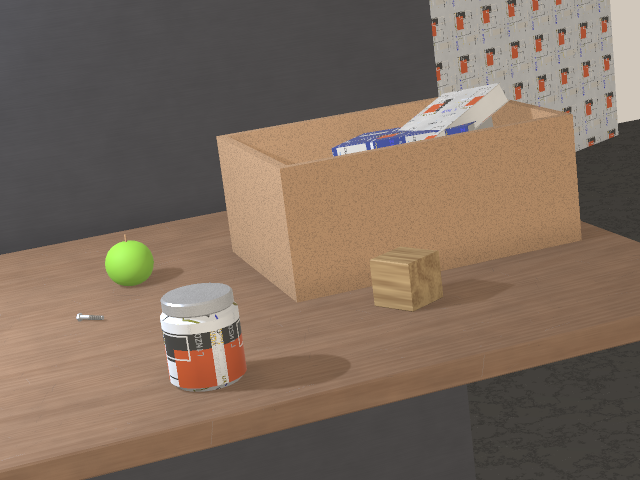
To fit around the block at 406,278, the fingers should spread 0.08 m.
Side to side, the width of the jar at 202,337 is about 0.08 m.
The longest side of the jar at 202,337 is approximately 0.12 m.
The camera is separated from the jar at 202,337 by 1.35 m.
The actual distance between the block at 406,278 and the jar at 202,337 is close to 0.29 m.
